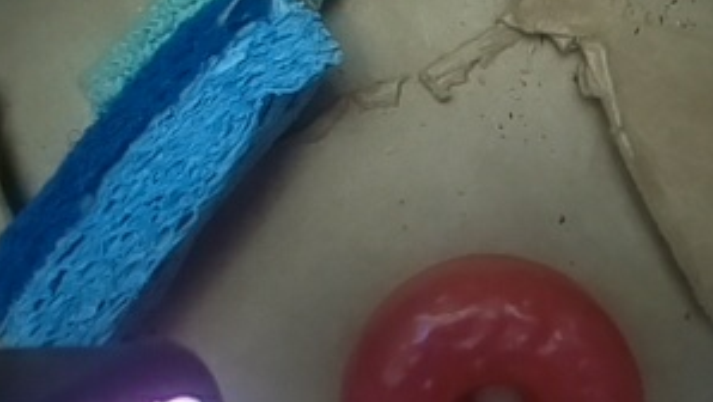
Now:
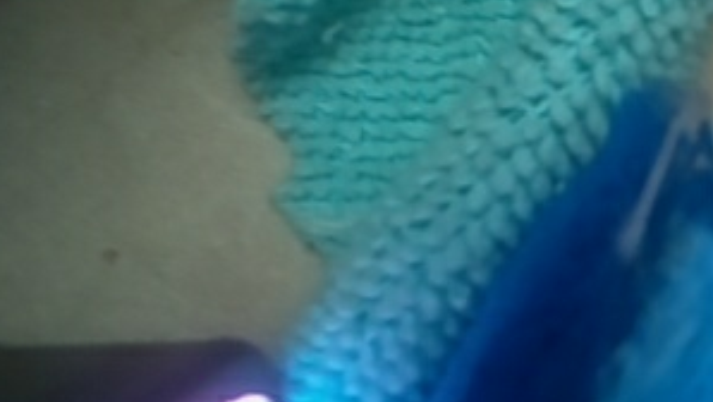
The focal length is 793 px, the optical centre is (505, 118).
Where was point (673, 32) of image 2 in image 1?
out of view
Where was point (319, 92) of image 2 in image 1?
out of view
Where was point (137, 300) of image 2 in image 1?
[75, 10]
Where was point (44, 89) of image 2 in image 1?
out of view
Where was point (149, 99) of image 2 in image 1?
out of view
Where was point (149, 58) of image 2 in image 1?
out of view
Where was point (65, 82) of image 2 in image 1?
out of view
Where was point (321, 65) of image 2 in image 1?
out of view
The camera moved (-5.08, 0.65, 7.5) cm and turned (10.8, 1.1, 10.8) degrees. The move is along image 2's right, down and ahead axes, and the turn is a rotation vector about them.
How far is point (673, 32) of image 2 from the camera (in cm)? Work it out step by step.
Match in image 1: out of view, so can't triangulate
Estimated depth ≈ 6.1 cm
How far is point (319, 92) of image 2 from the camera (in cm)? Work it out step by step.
Match in image 1: out of view, so can't triangulate
Estimated depth ≈ 7.4 cm
